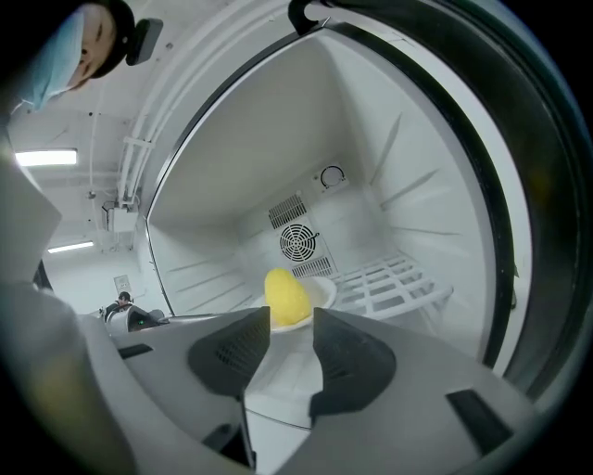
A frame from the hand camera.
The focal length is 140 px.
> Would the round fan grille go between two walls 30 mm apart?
no
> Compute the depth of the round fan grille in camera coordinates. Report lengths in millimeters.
around 290 mm
